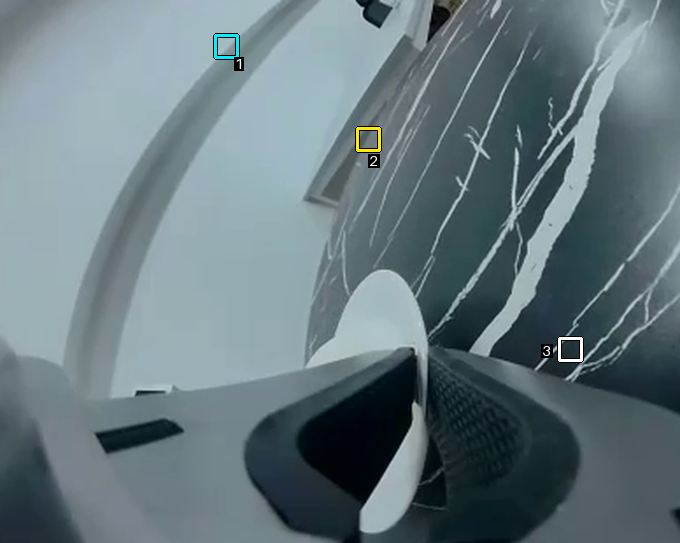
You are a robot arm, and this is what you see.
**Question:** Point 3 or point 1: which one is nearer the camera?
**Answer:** The nearer one is point 3.

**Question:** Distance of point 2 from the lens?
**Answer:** 53.6 centimeters from the camera.

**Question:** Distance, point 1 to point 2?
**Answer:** Around 136.3 centimeters, point to point.

